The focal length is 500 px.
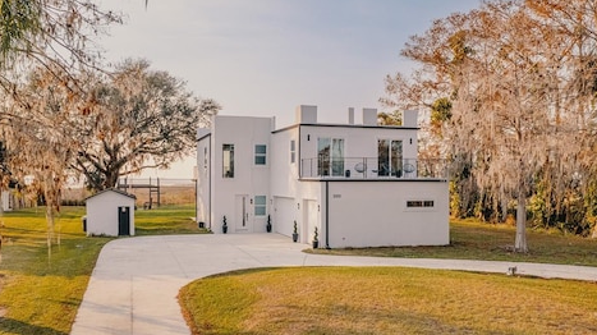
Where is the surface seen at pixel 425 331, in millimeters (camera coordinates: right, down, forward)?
(1865, 2430, 7364)

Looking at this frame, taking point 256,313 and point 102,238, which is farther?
point 102,238

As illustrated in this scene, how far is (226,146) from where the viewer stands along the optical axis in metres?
22.6

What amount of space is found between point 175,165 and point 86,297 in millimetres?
24226

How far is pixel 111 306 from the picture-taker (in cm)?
937

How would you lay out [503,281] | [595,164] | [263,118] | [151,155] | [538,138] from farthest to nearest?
[151,155] → [263,118] → [595,164] → [538,138] → [503,281]

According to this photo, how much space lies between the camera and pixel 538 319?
810cm

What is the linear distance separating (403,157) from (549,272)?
878cm

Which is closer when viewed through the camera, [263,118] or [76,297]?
[76,297]

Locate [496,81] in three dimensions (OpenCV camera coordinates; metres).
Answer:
(6.53, -2.85, 16.70)

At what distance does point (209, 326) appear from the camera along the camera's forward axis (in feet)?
26.6

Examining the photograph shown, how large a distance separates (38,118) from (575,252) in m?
17.3

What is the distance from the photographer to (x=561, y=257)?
16.3 meters

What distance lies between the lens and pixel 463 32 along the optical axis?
27123mm

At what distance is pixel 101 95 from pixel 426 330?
6.68 meters

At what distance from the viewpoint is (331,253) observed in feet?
53.5

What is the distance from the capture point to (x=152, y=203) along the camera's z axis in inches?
1718

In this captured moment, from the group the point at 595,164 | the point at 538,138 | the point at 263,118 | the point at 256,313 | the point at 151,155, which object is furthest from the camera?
the point at 151,155

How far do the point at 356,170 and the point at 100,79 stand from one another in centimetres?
1371

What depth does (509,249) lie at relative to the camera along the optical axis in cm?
1754

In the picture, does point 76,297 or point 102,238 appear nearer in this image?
point 76,297

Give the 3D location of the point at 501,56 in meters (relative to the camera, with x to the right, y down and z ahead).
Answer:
(9.14, -4.97, 22.80)

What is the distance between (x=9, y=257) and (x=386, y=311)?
41.2ft
